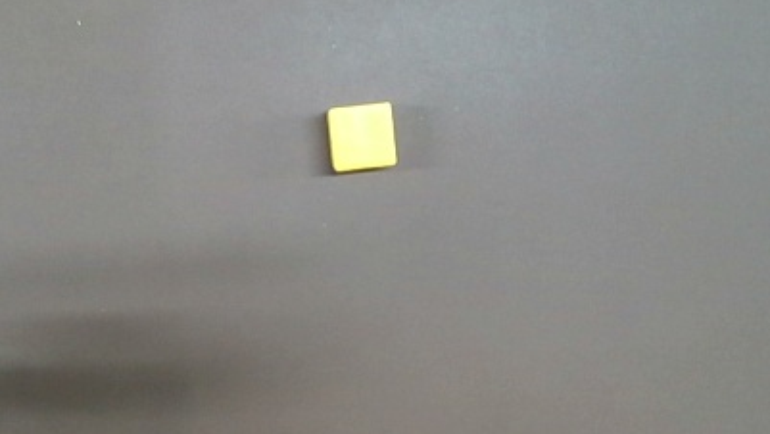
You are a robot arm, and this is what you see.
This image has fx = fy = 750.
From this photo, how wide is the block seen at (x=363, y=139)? 5.2 cm
